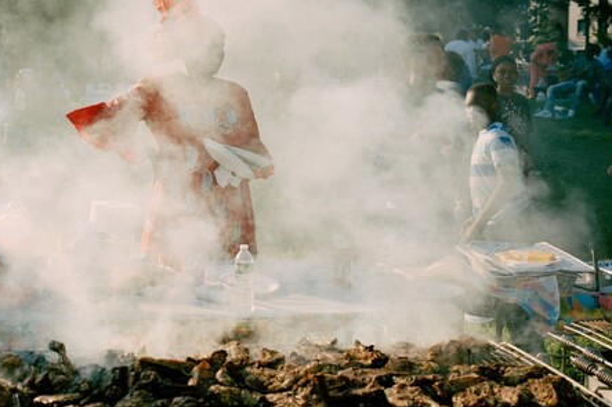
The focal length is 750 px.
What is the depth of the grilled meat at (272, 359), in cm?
270.3
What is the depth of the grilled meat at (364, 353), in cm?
272.5
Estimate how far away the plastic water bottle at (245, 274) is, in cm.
336.3
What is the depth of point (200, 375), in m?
2.516
